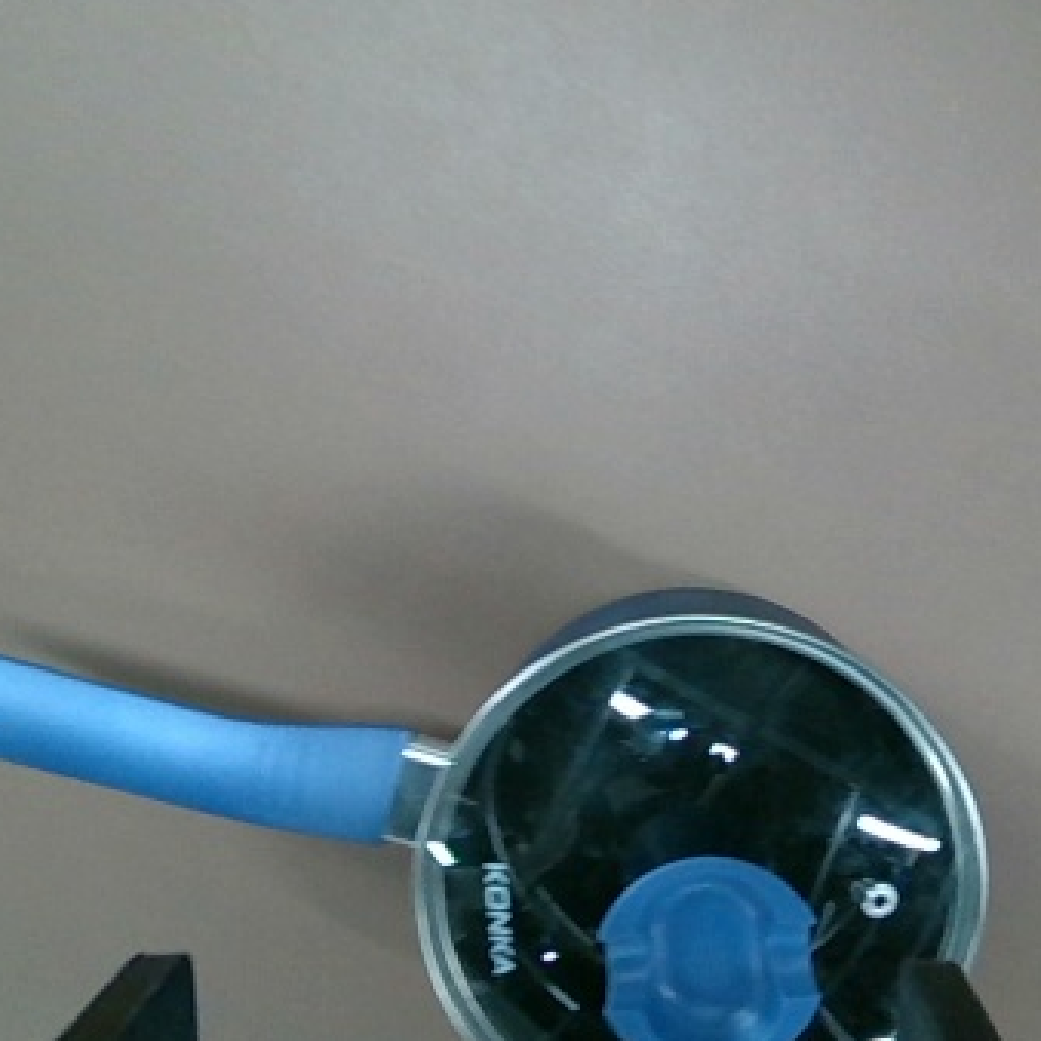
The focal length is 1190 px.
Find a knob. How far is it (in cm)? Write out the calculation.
Pixel: (704, 968)
Opposite edges: (606, 975), (811, 958)
Apparent size = √((811 - 606)² + (975 - 958)²) = 206 px
Actual size ≈ 5.6 cm
Distance = focal length × actual size / apparent size = 1190 × 5.6 / 206 = 32.3 cm
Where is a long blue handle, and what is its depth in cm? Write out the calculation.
Pixel: (127, 738)
Opposite edges: (117, 790), (137, 691)
Apparent size = √((137 - 117)² + (790 - 691)²) = 101 px
Actual size ≈ 2.9 cm
Distance = focal length × actual size / apparent size = 1190 × 2.9 / 101 = 34.2 cm
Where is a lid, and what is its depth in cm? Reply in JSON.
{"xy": [698, 781], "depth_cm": 35.7}
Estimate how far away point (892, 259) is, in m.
0.417
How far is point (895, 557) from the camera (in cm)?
43.1
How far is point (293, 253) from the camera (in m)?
0.419
